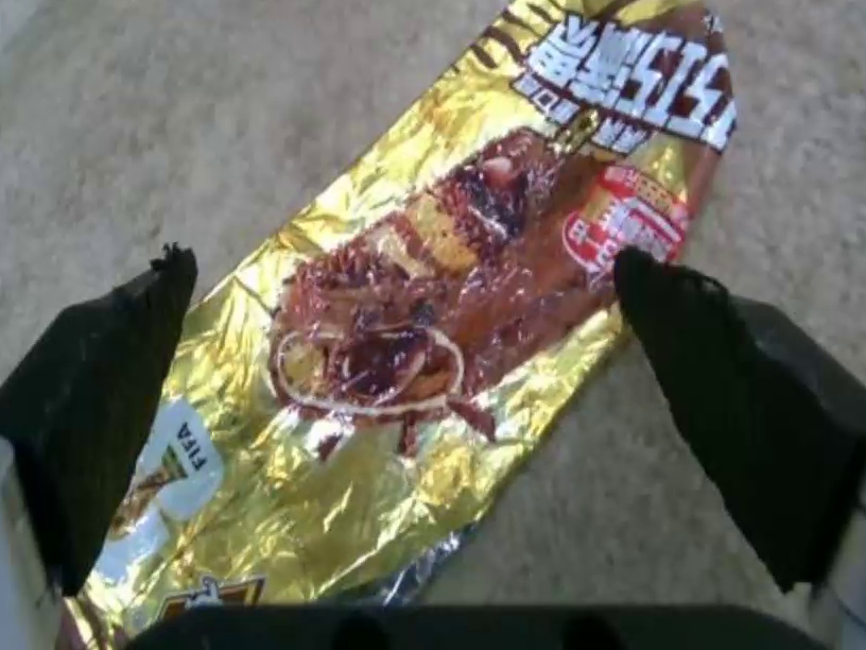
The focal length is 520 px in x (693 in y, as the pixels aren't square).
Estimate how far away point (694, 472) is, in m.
0.115
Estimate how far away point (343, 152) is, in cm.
16.8
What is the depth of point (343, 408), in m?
0.131
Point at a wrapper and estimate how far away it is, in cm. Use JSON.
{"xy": [366, 377], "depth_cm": 13.2}
